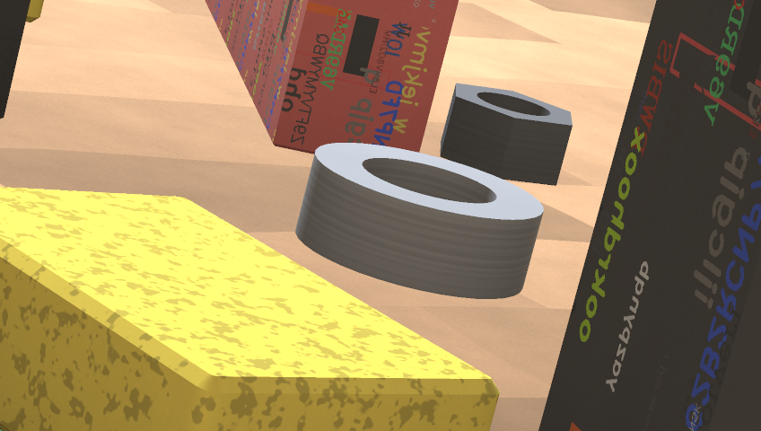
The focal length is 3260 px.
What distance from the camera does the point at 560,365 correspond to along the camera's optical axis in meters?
0.598

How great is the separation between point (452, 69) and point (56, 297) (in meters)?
0.473

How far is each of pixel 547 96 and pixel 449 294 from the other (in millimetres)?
269

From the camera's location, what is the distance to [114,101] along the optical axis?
837mm

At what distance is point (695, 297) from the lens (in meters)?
0.554

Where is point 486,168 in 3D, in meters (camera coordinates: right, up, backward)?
(0.028, 0.012, -0.862)

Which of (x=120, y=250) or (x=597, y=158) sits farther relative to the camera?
(x=597, y=158)

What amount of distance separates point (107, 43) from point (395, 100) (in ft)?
0.355

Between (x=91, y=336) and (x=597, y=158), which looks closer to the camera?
(x=91, y=336)

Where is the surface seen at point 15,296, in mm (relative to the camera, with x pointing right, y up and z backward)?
(-60, -13, -541)

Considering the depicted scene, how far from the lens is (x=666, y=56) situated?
1.894ft

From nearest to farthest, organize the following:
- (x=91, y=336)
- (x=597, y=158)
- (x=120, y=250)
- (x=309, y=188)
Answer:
(x=91, y=336)
(x=120, y=250)
(x=309, y=188)
(x=597, y=158)

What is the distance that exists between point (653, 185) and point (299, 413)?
3.69 inches

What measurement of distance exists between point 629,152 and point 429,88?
0.251 meters

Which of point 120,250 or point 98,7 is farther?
point 98,7

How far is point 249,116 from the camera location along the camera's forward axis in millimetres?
859

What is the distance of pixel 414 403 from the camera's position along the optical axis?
528 mm

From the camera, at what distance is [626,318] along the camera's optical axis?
1.892 ft

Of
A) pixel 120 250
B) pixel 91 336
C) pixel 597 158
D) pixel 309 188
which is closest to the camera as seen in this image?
pixel 91 336

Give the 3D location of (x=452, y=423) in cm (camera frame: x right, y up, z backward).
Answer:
(1.2, -3.4, -53.5)

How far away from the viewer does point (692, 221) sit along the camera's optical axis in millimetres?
559

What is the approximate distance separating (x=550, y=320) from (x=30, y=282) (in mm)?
217

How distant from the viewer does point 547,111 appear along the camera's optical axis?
0.879 meters
